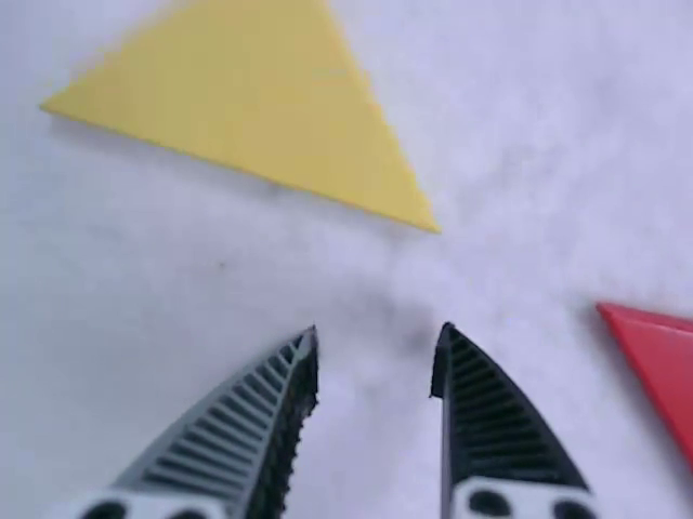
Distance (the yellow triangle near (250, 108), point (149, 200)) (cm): 3.5
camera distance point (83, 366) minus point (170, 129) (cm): 2.3
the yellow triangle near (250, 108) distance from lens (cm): 11.3
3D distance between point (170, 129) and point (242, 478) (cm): 7.9
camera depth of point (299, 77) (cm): 11.1
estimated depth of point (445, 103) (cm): 11.1
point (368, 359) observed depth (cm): 13.1
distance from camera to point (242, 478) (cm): 8.0
